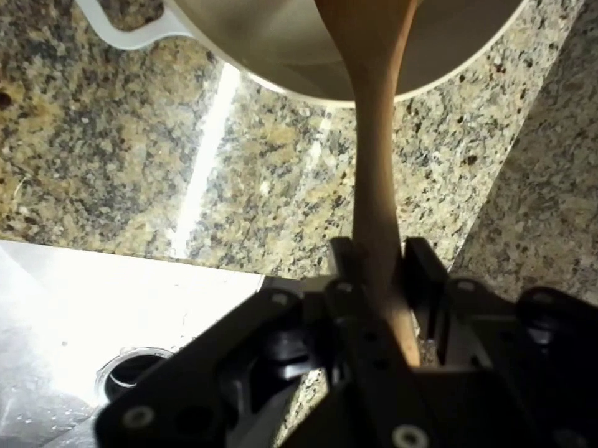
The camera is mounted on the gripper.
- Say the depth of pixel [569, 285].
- Roughly 37.8 centimeters
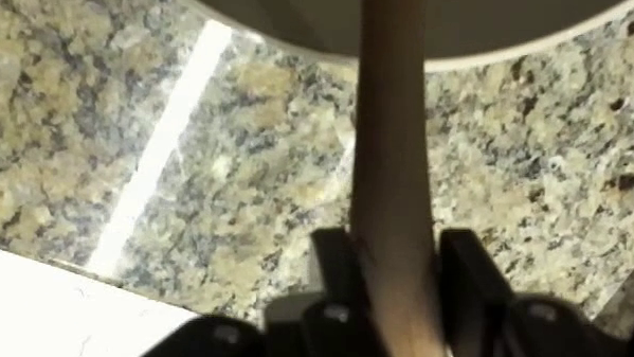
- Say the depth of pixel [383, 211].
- Roughly 16.1 centimeters
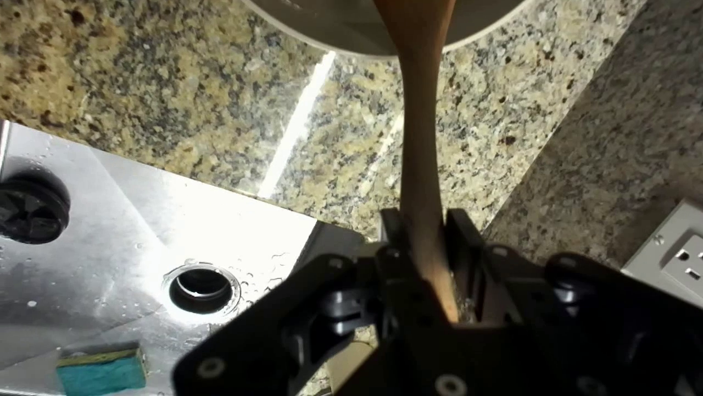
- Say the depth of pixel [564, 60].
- Roughly 37.9 centimeters
